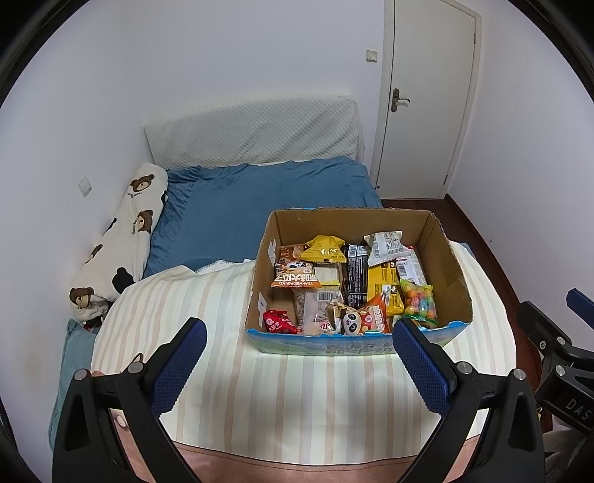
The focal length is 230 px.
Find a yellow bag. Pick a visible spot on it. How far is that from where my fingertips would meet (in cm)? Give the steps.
Where the fingertips would meet: at (296, 312), depth ≈ 13.1 cm
Yellow bag: at (322, 248), depth ≈ 41.4 cm
Forward = object depth - fingertip depth = 41.4 - 13.1 = 28.3 cm
Right of the fingertips ≈ 4.6 cm
Down from the fingertips ≈ -4.4 cm
Total distance = √(forward² + right² + down²) = √(28.3² + 4.6² + (-4.4)²) = 29.0 cm
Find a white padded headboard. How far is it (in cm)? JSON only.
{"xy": [252, 134], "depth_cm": 135.7}
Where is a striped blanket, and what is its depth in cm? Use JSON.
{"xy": [297, 389], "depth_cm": 31.4}
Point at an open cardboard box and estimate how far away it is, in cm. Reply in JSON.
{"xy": [445, 260], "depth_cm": 35.1}
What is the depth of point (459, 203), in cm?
175.1
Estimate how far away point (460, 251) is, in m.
0.463
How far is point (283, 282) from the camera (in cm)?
36.7
